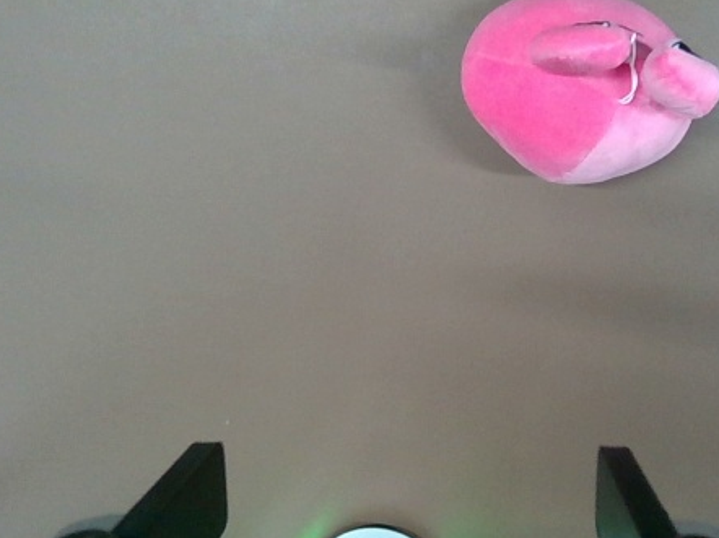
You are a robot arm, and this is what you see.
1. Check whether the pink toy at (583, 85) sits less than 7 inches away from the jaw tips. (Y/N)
N
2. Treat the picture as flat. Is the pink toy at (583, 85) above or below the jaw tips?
above
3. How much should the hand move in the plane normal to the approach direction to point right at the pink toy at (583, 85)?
right: 3.8 inches, up: 5.8 inches
